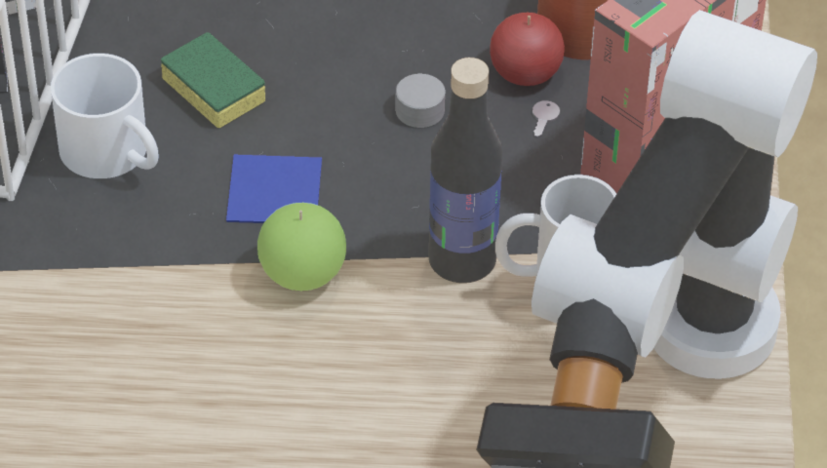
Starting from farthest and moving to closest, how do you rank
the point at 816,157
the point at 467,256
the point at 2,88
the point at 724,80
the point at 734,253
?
the point at 816,157 > the point at 2,88 > the point at 467,256 > the point at 734,253 > the point at 724,80

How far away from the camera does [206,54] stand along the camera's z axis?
237.5cm

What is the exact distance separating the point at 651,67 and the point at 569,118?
243 millimetres

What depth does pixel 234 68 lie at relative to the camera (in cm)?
236.3

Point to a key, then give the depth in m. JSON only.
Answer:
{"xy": [544, 115], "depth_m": 2.361}

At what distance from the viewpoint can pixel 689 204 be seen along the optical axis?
6.377ft

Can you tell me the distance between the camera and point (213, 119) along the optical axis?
2.346m

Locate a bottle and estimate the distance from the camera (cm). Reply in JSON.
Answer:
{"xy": [465, 180], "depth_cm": 213.1}

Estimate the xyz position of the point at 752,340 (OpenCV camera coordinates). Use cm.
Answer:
(28.4, 9.0, 214.6)

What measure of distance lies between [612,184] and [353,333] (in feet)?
0.888

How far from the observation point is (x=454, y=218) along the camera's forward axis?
85.37 inches

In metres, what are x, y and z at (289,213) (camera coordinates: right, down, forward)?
(-0.106, -0.018, 2.189)

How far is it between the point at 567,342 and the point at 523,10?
0.579m

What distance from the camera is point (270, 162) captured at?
2.318 m

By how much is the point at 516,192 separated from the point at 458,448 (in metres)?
0.292

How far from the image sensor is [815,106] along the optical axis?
3224mm

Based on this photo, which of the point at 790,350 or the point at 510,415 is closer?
the point at 510,415

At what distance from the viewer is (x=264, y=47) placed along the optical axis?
95.29 inches

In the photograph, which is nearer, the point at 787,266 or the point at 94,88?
the point at 94,88
